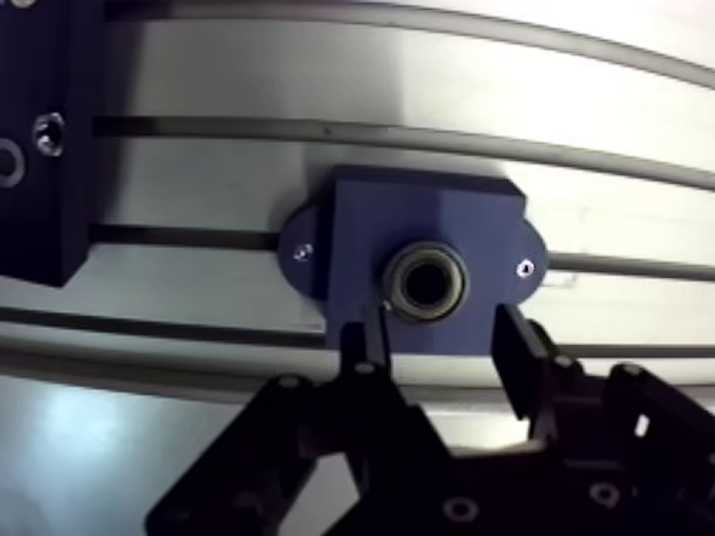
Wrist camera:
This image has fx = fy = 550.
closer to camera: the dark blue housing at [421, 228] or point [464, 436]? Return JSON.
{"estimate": "dark blue housing at [421, 228]"}

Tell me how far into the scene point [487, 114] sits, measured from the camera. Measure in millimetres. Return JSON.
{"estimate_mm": 216}

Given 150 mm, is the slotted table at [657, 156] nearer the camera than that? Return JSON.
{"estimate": false}

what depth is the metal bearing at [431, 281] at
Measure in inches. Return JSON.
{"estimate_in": 8.4}

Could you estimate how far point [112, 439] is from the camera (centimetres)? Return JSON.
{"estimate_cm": 27.1}

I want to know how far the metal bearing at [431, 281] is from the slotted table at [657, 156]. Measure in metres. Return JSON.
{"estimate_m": 0.125}

